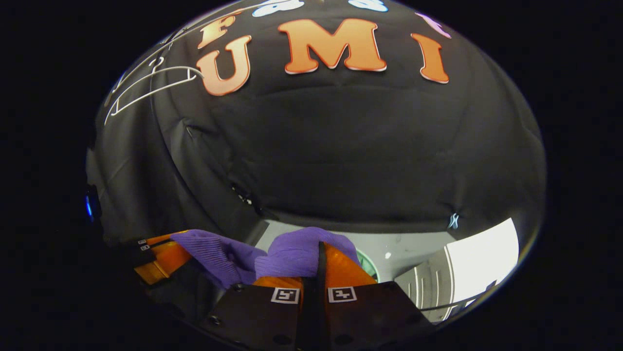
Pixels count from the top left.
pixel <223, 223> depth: 904 mm.
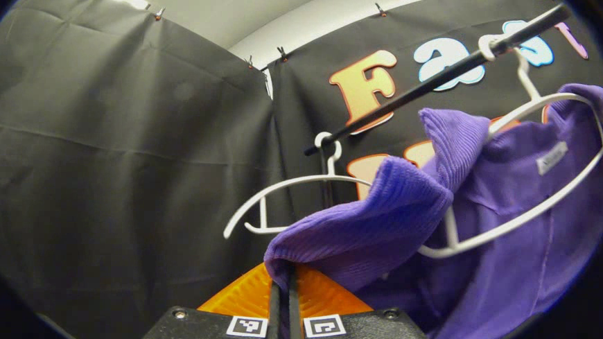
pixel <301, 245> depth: 113 mm.
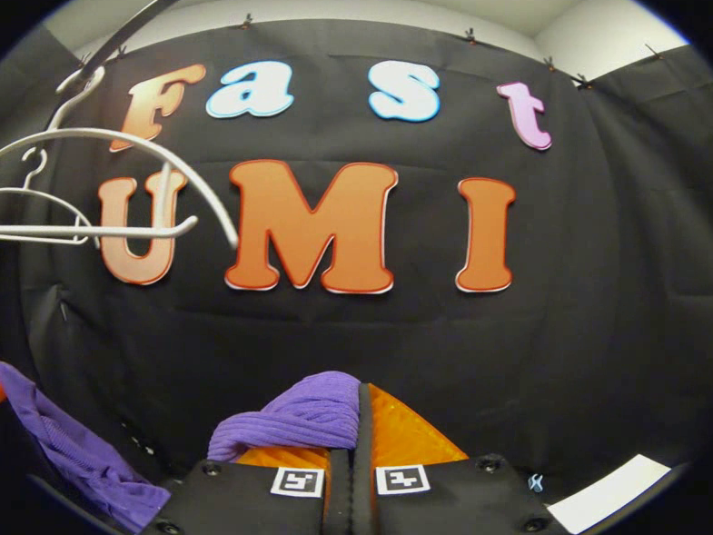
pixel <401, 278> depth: 682 mm.
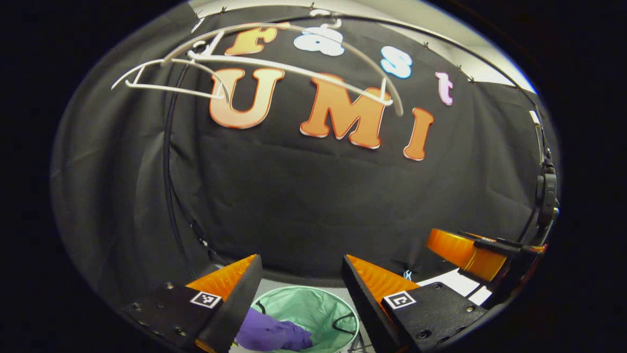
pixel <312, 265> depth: 914 mm.
